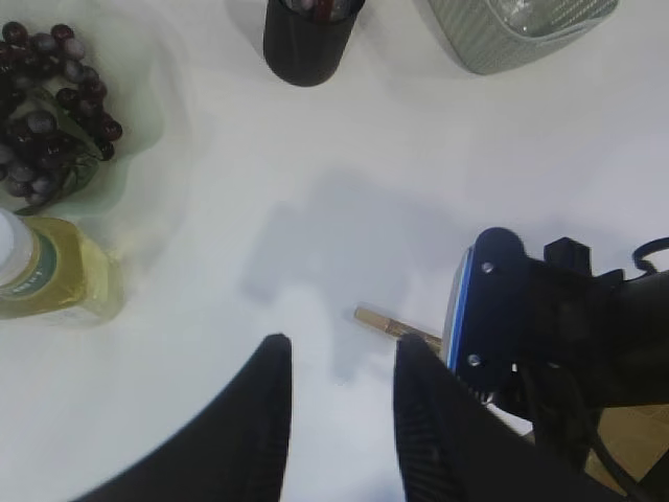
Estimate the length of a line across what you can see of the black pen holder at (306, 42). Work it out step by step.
Physical size ≈ 8.1 cm
Edges: (263, 43), (346, 43)
Apparent size = 346 - 263 = 83 px
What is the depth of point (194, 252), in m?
0.466
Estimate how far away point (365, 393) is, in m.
0.468
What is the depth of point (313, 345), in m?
0.468
